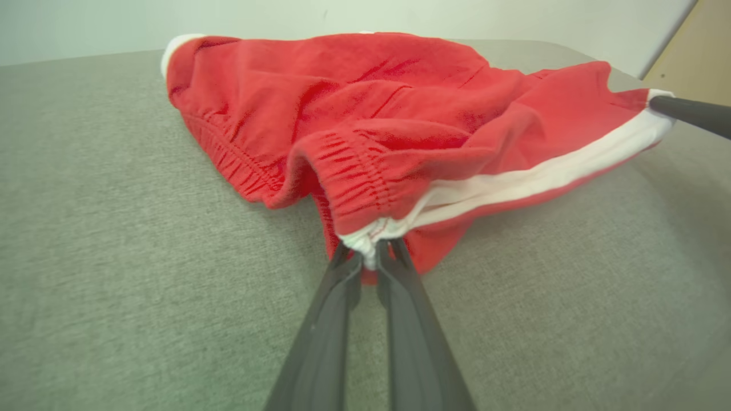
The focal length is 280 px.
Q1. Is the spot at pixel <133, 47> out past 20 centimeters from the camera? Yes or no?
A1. Yes

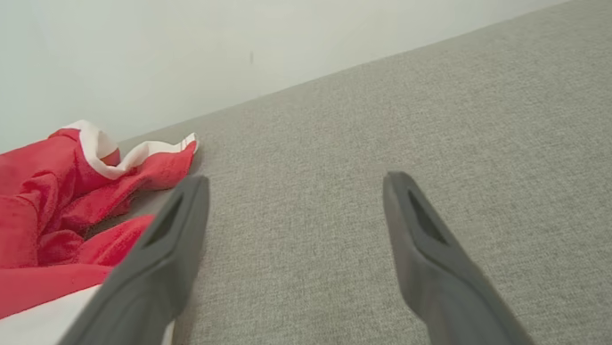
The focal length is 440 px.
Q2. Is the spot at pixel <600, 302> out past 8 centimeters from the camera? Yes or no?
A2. Yes

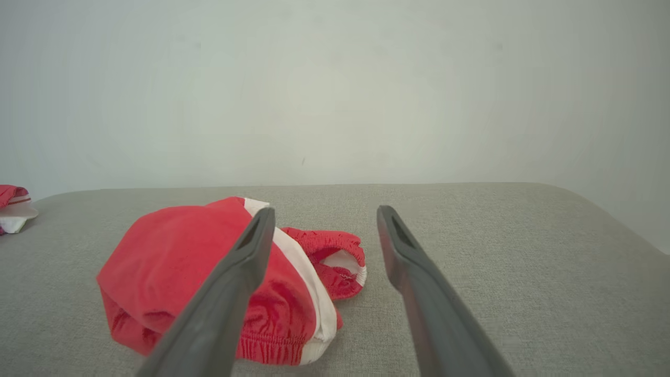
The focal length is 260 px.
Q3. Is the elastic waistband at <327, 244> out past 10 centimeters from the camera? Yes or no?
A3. Yes

